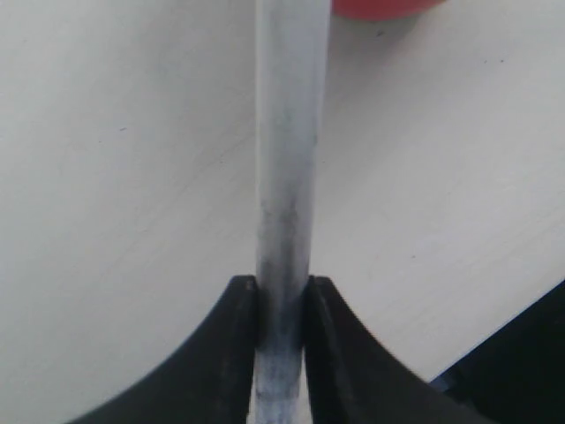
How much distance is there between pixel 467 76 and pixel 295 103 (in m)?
0.209

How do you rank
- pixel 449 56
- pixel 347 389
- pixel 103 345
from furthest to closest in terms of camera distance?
pixel 103 345 → pixel 449 56 → pixel 347 389

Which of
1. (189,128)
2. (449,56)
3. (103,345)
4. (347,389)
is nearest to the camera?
(347,389)

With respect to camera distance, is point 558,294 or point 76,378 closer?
point 558,294

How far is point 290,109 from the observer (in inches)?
3.43

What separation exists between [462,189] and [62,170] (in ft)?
0.842

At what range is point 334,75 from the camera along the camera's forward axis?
0.266m

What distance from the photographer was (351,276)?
277 millimetres

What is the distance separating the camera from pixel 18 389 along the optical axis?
0.310m

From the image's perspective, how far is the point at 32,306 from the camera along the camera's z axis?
30.3 cm

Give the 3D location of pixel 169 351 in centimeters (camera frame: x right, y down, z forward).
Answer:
(-7.5, 10.7, 29.5)

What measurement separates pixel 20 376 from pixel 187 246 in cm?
15.6

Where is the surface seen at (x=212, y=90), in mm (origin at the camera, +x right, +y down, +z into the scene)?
(-43, -64, 275)

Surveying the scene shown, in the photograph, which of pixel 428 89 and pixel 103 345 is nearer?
pixel 428 89

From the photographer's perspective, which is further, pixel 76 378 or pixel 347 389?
pixel 76 378

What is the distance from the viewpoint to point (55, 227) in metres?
0.295

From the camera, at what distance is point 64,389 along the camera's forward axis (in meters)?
0.306

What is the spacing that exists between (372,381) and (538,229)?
0.237 metres

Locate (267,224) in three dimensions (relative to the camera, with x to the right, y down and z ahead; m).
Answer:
(-0.003, 0.007, 0.099)

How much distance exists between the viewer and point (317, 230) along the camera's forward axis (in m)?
0.277

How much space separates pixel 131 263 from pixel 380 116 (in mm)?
189

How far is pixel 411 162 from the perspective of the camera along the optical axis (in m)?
0.266

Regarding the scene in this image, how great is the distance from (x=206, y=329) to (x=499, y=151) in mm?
232
